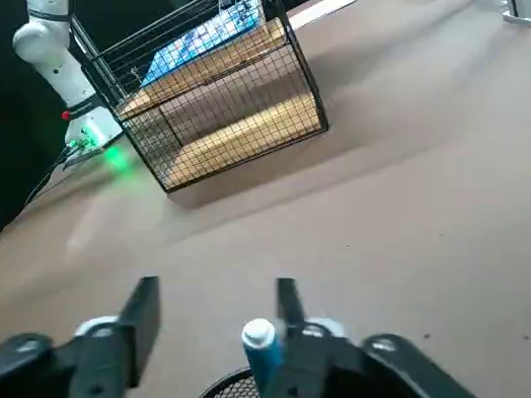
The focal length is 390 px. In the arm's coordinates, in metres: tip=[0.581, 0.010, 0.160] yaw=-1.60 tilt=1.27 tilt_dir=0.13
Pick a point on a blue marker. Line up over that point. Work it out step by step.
Blue marker: at (259, 345)
Where the gripper would land: (252, 340)
Error right in the picture ≈ 0.003 m
Error up in the picture ≈ -0.003 m
Picture right, in the arm's axes = (cos(yaw), sin(yaw)) = (cos(-1.60), sin(-1.60)) = (-0.029, -1.000)
Picture up, in the arm's axes = (-sin(yaw), cos(yaw)) = (1.000, -0.029)
Move = error right × picture right + error up × picture up = 0.003 × (-0.029, -1.000) + (-0.003) × (1.000, -0.029) = (-0.003, -0.003) m
Goal = tip + move = (0.581, 0.010) + (-0.003, -0.003) = (0.578, 0.007) m
Distance to move = √((-0.003)² + (-0.003)²) = 0.004 m
Lined up to begin with (within 0.02 m)? 0.004 < 0.02, so yes
